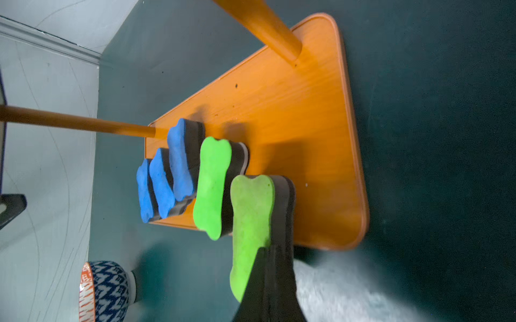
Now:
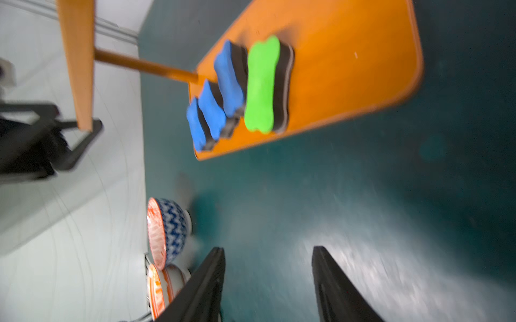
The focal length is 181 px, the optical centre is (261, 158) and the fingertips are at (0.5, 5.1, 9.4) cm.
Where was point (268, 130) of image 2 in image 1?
[216, 237]
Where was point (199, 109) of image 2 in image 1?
[149, 176]
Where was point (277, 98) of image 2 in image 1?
[226, 203]
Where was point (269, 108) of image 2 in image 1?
[218, 214]
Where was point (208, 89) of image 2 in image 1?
[160, 159]
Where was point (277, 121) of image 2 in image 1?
[226, 227]
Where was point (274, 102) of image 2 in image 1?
[223, 209]
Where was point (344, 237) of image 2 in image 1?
out of view
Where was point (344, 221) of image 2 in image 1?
out of view
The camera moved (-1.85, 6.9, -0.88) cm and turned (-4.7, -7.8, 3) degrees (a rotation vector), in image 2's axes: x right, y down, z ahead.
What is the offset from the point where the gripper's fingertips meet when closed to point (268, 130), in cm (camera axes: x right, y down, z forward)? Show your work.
Same point in image 1: (216, 237)
Lens distortion: small
Corrected for the turn = (216, 237) rotated by (4.7, 7.8, -3) degrees = (246, 220)
Disparity in y = 220 - 130 = 90 px
Pixels from centre = 220 - 158 = 62 px
Depth = (focal length × move down - pixels from centre × move ahead) / disparity = (181 × 6.9 - 62 × (-0.88)) / 90 = (1248.9 - (-54.56)) / 90 = 1303.46 / 90 = 14.5 cm
Right of the camera = (x - centre x) × depth / focal length = (268 - 261) × 14.5 / 181 = 0.6 cm
Down from the camera = (y - centre y) × depth / focal length = (130 - 158) × 14.5 / 181 = -2.2 cm
Offset = (right, down, depth) - fingertips = (0.6, -2.2, 14.5) - (0.5, 5.1, 9.4) = (0.1, -7.3, 5.1) cm
Would closing now pinch that exact spot? no
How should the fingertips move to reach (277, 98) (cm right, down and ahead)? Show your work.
Same point in image 1: (226, 203)
Lens distortion: small
Corrected for the turn = (226, 203) rotated by (4.7, 7.8, -3) degrees = (253, 188)
Disparity in y = 188 - 98 = 90 px
Pixels from centre = 188 - 158 = 30 px
Depth = (focal length × move down - pixels from centre × move ahead) / disparity = (181 × 6.9 - 30 × (-0.88)) / 90 = (1248.9 - (-26.4)) / 90 = 1275.3 / 90 = 14.2 cm
Right of the camera ≈ 1.3 cm
Down from the camera ≈ -4.4 cm
Offset = (right, down, depth) - fingertips = (1.3, -4.4, 14.2) - (0.5, 5.1, 9.4) = (0.8, -9.5, 4.8) cm
Would closing now pinch that exact spot? no
